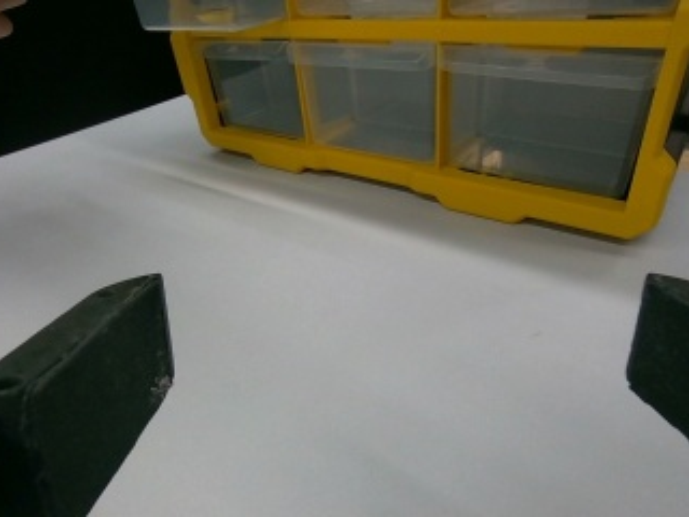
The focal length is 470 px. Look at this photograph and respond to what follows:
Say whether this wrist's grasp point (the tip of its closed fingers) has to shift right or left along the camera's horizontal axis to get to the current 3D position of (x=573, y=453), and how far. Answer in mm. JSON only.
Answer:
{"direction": "right", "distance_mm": 71}

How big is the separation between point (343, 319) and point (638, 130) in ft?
0.604

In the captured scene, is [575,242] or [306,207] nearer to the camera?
[575,242]

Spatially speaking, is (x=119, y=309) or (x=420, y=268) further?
(x=420, y=268)

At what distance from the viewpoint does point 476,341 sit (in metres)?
0.218

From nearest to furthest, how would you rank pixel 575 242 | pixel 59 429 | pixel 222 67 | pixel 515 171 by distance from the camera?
pixel 59 429 → pixel 575 242 → pixel 515 171 → pixel 222 67

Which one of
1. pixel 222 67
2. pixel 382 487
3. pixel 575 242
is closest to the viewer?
pixel 382 487

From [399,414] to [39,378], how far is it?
0.150 metres

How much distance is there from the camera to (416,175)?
0.331 metres

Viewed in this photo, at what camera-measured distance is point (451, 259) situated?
275 millimetres

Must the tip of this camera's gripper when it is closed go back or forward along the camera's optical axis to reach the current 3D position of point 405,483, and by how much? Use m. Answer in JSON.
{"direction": "forward", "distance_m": 0.053}

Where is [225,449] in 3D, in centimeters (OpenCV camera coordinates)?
(-4.7, 7.6, 18.7)

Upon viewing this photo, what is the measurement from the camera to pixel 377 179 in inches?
14.86

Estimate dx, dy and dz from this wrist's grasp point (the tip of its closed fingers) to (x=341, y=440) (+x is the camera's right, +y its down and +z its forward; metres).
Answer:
(-0.013, 0.065, 0.071)

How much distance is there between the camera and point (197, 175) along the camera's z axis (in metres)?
0.430

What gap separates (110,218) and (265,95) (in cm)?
16.3

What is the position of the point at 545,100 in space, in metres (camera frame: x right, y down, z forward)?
(0.116, -0.091, 0.264)

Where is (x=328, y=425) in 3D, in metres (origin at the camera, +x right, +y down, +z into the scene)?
(-0.006, 0.068, 0.189)

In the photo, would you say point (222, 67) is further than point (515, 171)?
Yes

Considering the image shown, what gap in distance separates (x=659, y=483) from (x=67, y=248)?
0.368m

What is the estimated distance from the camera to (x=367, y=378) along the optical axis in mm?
208

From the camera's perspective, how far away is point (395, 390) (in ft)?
0.657

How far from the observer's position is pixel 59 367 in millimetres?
65

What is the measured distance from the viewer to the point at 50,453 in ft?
0.205

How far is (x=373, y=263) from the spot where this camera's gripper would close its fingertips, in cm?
16.9

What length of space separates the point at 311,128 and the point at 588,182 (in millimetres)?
213

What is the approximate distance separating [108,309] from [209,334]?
17.2 cm
